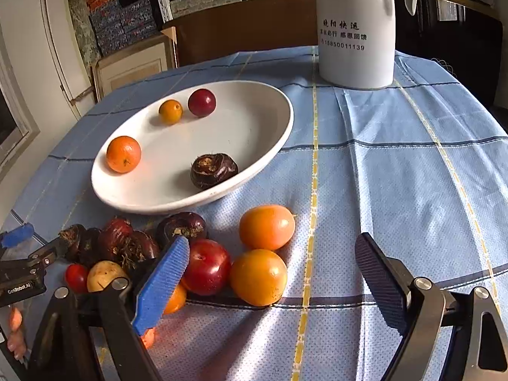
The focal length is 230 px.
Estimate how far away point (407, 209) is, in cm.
17.4
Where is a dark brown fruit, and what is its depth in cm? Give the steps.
Position in the image: (209, 170)
Edge pixels: (191, 179), (231, 158)
Size in pixels = sqrt((231 - 191)**2 + (179 - 158)**2) = 45 px
Actual size ~ 4.1 cm
Depth = focal length * actual size / size in pixels = 230 * 4.1 / 45 = 21.0 cm
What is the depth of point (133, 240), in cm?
15.4
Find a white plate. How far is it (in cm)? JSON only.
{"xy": [249, 126], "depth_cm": 28.6}
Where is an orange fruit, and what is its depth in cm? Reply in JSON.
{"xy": [259, 274], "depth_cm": 12.7}
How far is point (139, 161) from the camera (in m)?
0.251
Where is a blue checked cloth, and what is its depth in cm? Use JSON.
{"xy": [417, 167], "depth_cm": 20.7}
